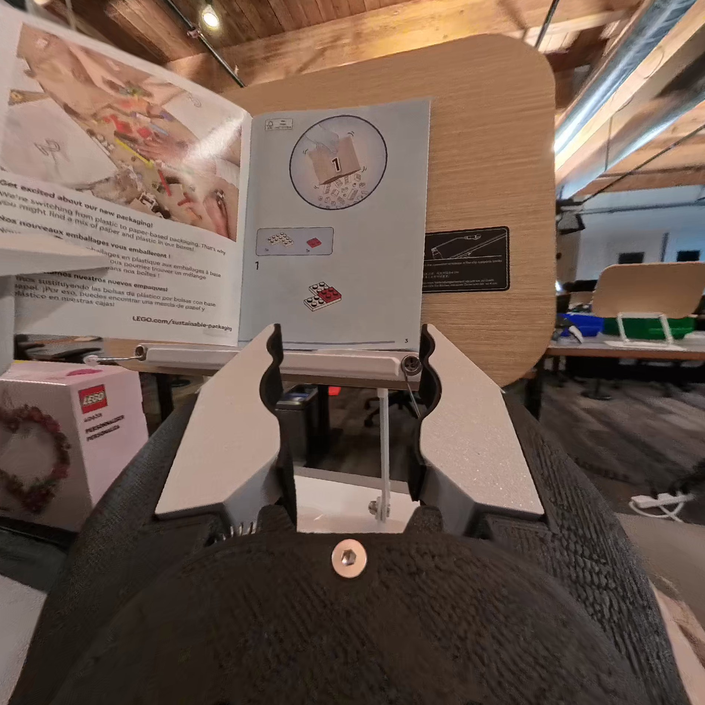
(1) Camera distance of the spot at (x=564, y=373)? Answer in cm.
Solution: 380.3
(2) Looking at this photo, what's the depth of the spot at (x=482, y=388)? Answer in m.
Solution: 0.093
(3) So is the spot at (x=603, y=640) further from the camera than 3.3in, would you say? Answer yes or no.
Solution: No
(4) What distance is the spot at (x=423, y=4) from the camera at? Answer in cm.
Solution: 246.6
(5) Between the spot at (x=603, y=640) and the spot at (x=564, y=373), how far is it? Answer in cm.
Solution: 460.5
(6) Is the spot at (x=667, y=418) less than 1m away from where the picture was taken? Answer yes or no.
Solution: No
